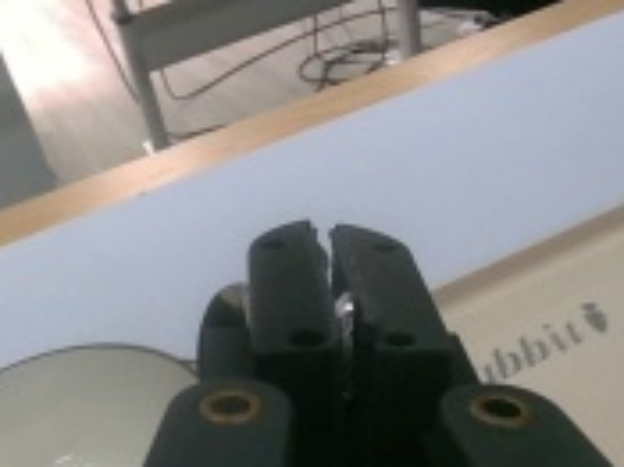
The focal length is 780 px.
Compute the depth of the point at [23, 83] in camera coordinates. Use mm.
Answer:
approximately 2913 millimeters
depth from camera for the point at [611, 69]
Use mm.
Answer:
approximately 554 millimeters
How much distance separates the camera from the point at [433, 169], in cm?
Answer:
approximately 48.2 centimeters
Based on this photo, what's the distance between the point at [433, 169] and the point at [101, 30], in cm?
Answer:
approximately 311.2 centimeters
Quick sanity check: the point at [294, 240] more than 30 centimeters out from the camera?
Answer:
no
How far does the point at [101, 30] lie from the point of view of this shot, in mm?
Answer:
approximately 3326 millimeters
